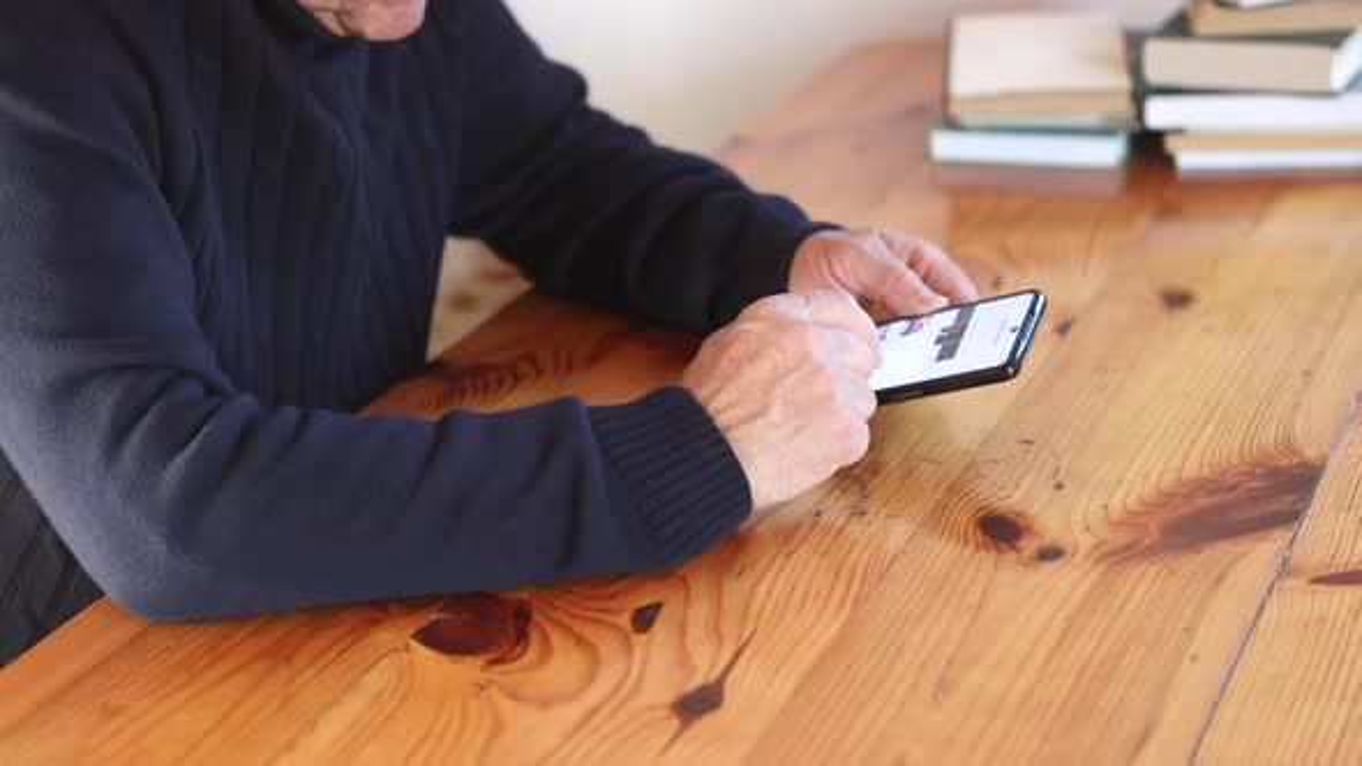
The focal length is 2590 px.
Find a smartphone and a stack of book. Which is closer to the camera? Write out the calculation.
Smartphone: pixel (956, 347), depth ~ 159.5 cm
Stack of book: pixel (1037, 91), depth ~ 199.8 cm
Depths: 159.5 < 199.8
Closer to the camera: smartphone
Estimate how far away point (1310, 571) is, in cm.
142.0
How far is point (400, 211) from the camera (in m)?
1.84
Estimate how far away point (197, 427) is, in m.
1.44
